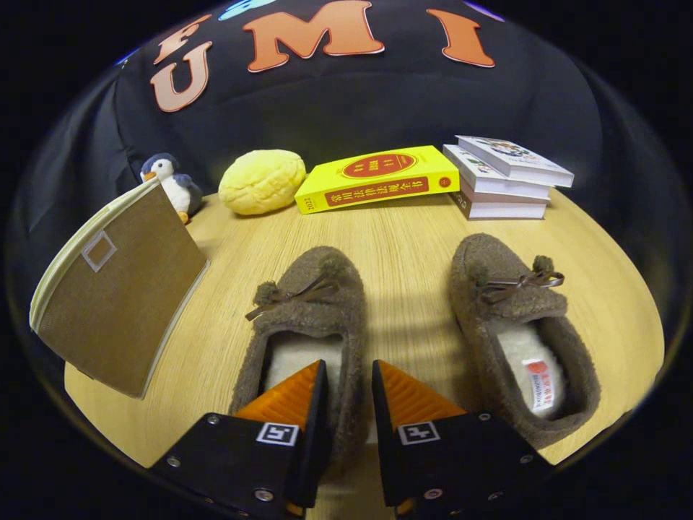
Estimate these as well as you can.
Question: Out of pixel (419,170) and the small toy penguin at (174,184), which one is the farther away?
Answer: the small toy penguin at (174,184)

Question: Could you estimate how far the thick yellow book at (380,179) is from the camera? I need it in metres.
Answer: about 0.336 m

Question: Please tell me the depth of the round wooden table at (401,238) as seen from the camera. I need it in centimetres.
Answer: about 29.7 cm

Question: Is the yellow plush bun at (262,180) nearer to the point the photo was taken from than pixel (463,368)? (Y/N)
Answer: N

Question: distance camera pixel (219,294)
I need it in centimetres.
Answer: about 26.8 cm

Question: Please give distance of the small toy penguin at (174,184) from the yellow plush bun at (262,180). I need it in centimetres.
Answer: about 27.9 cm

